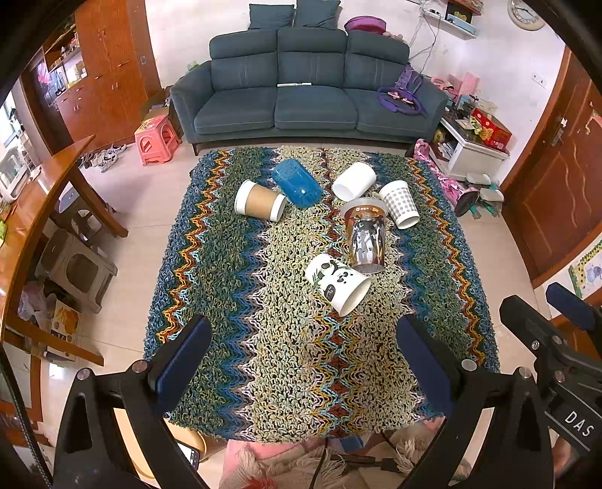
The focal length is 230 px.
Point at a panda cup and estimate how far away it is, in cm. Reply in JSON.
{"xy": [338, 283], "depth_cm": 31.5}
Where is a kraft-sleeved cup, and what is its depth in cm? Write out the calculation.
Location: (260, 200)
Opposite edges: (236, 194), (283, 211)
Span in the image = √((283 - 236)² + (211 - 194)²) = 50 px
Physical span ≈ 9.2 cm
Depth = focal length × physical span / span in the image = 230 × 9.2 / 50 = 42.3 cm
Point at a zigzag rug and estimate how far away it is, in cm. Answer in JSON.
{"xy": [294, 369], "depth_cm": 30.8}
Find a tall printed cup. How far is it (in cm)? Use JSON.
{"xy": [367, 236], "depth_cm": 35.8}
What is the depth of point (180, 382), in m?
0.07
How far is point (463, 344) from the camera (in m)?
0.32
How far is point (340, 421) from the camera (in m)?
0.27
